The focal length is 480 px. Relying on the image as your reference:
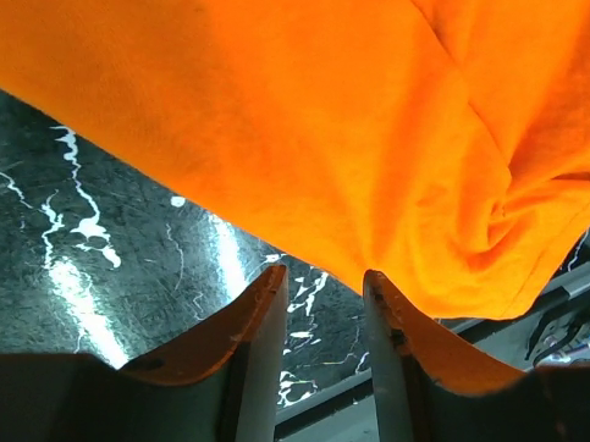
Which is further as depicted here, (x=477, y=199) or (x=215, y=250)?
(x=477, y=199)

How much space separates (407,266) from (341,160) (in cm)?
9.5

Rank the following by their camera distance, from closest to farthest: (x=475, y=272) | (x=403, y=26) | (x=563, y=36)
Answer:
1. (x=403, y=26)
2. (x=563, y=36)
3. (x=475, y=272)

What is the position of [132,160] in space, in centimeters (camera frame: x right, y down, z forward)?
(-5.0, -1.9, 15.2)

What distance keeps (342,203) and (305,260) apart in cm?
3.2

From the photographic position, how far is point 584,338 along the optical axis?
0.472m

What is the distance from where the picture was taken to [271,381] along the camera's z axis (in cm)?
10.9

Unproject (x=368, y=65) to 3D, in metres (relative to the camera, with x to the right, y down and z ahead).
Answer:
(0.026, -0.054, 0.164)

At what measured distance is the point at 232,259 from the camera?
0.208m

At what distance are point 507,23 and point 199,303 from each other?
0.174 metres

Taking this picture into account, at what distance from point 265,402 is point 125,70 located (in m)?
0.095

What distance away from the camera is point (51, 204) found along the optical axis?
15.8 cm

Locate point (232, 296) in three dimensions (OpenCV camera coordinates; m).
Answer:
(-0.028, 0.035, 0.224)

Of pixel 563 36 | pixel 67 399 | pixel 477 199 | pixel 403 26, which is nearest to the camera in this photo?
pixel 67 399

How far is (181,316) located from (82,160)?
92mm

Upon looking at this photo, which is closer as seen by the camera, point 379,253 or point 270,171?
point 270,171

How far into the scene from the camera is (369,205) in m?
0.212

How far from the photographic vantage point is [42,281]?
0.576 ft

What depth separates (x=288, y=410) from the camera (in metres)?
0.326

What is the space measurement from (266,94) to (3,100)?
0.242ft

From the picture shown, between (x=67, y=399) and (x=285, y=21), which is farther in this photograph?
(x=285, y=21)

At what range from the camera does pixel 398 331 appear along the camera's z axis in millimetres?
89

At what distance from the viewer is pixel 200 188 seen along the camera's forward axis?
0.169 m
